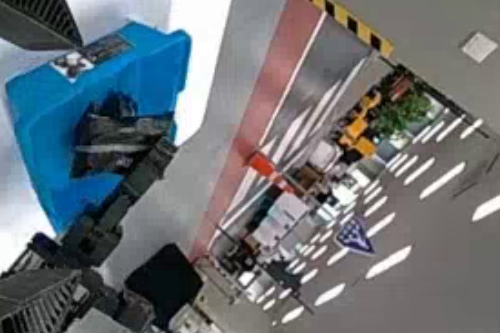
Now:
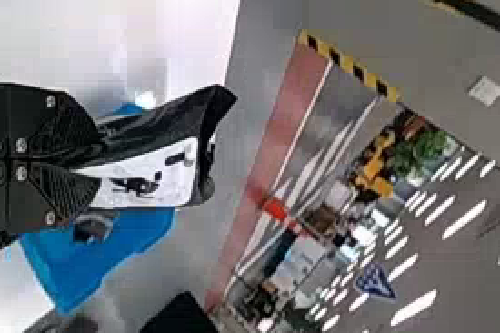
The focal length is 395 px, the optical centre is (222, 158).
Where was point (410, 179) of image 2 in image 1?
[392, 140]
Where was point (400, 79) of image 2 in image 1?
[395, 33]
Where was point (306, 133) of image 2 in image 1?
[294, 90]
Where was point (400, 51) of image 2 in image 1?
[397, 4]
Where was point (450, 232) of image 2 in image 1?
[427, 191]
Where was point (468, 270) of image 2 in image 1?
[443, 227]
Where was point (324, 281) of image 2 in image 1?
[304, 237]
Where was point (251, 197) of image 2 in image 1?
[239, 151]
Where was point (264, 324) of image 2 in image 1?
[245, 277]
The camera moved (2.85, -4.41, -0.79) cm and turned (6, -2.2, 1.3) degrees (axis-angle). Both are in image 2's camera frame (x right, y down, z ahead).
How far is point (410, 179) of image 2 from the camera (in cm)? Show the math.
In image 1: (392, 140)
Lens distortion: small
Without the rotation = (392, 140) rotated by (-6, 2.2, -1.3) degrees = (410, 177)
Parallax in y = 177 - 179 = -2 px, too small to triangulate
Depth by eye ≈ 1012.8 cm
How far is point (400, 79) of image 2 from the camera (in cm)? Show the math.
In image 1: (395, 33)
Lens distortion: small
Without the rotation = (395, 33) rotated by (-6, 2.2, -1.3) degrees = (406, 71)
Parallax in y = 71 - 79 = -8 px, too small to triangulate
Depth by eye ≈ 237.4 cm
